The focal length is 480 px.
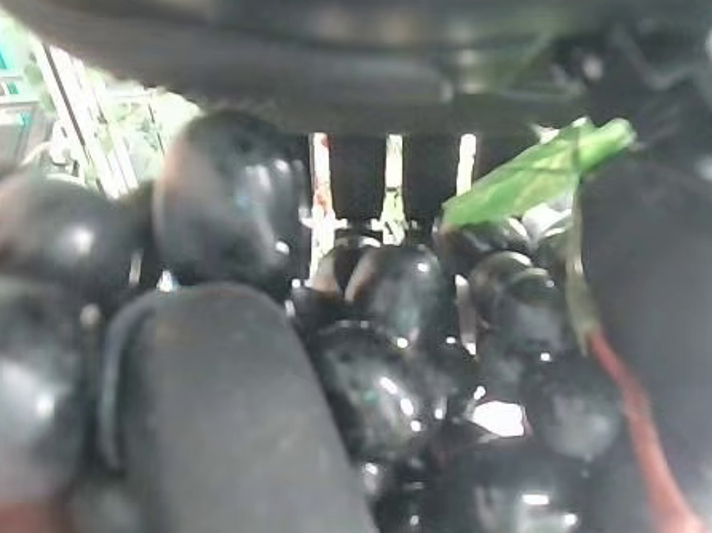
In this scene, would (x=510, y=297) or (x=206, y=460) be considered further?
(x=510, y=297)

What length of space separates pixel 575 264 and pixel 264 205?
50 mm

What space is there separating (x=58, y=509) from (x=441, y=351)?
6.2cm

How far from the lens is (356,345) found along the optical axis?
2.95 inches

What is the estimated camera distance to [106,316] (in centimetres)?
7.1

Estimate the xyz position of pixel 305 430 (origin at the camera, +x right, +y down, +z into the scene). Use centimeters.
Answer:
(-0.7, 2.2, 6.4)

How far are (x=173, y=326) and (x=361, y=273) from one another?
0.109ft

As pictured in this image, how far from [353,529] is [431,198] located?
0.287 ft

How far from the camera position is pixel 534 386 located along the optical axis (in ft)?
0.256

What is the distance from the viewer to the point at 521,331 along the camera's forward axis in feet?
0.272

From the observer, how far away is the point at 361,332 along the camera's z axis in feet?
0.253

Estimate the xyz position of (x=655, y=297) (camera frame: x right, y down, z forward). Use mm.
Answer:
(40, 4, 62)

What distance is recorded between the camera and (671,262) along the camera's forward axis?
0.193 ft

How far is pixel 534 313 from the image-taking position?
0.082 m

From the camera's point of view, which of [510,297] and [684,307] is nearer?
[684,307]

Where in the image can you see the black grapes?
(399, 371)

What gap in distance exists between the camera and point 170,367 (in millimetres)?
64
